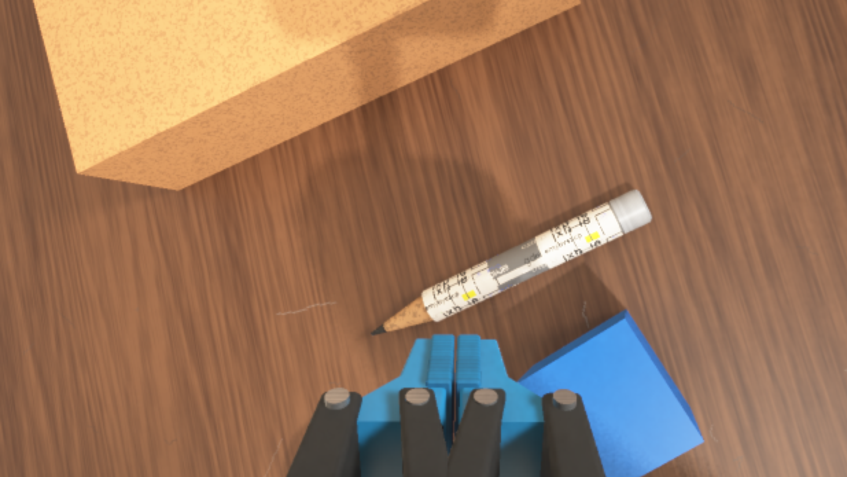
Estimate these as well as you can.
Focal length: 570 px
the cube seen at column 621, row 397 left-right relation to gripper = Right
the marker lateral offset from jaws = Right: 24 mm
the spot at pixel column 722, row 103 from fingertips, gripper axes = Right: 101 mm; up: 44 mm; forward: 110 mm
the cube seen at column 621, row 397 forward separation from fingertips along the gripper's axis = 35 mm
wrist frame vert delta from the gripper's centerline to the cube seen at column 621, row 397 = Down: 36 mm
the marker approach depth from fingertips = 89 mm
